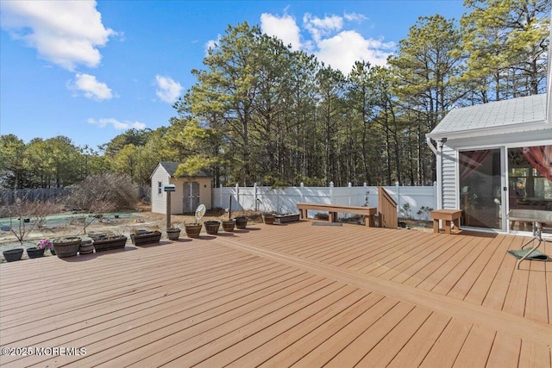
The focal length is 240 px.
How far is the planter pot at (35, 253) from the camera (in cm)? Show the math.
Endpoints: (27, 253), (44, 251)
True size ≈ 29.0 cm
Size in the image = √((44 − 27)² + (253 − 251)²) = 17 px
Depth = focal length × true size / size in the image = 240 × 29.0 / 17 = 409.4 cm
